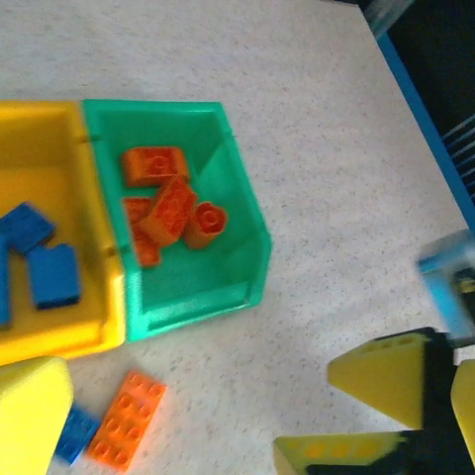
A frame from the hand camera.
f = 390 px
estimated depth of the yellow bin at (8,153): 29.9 cm
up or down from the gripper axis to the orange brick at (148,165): down
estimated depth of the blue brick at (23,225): 29.0 cm
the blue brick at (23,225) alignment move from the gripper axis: left: 18.1 cm / down: 5.1 cm
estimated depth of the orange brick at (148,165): 35.7 cm
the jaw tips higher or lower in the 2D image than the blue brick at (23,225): lower
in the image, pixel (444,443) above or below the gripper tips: below
